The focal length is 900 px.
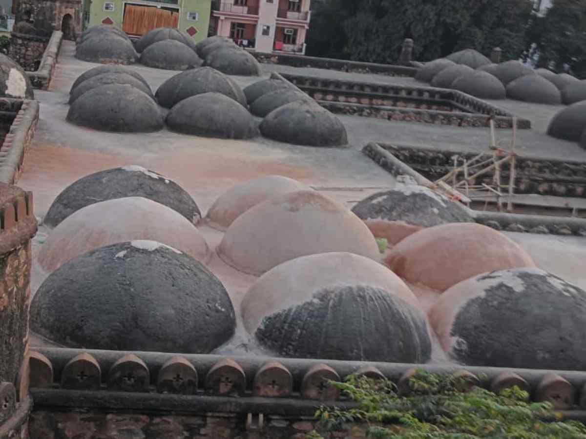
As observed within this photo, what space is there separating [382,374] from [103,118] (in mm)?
12760

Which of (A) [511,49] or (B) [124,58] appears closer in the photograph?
(B) [124,58]

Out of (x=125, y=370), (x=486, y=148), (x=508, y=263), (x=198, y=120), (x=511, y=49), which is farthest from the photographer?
(x=511, y=49)

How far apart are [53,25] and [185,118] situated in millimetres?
14659

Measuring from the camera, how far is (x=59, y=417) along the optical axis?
283 inches

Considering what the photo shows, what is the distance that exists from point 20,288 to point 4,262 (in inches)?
16.3

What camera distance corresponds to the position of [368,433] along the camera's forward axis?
17.8 ft

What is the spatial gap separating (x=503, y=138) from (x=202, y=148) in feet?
33.4

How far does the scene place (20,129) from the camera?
617 inches

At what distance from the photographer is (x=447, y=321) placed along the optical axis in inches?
340

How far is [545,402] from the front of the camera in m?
6.19

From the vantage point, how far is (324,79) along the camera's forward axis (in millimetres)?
31594

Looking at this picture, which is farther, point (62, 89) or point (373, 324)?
point (62, 89)

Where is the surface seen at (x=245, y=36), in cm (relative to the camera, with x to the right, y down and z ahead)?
(-246, -958, 4703)

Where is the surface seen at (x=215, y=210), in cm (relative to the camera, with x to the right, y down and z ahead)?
(-103, -11, 1194)

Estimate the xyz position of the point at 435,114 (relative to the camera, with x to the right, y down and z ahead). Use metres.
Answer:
(4.25, -3.13, 26.86)

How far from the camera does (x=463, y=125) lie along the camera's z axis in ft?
88.8

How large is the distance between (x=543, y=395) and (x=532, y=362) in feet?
2.03

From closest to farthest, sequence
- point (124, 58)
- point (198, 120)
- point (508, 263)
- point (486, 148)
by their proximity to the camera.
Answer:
point (508, 263), point (198, 120), point (486, 148), point (124, 58)

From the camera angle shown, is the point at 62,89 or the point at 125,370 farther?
the point at 62,89

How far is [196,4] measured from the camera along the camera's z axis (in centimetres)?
4400

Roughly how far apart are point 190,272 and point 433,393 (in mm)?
2528

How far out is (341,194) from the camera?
15.3 m
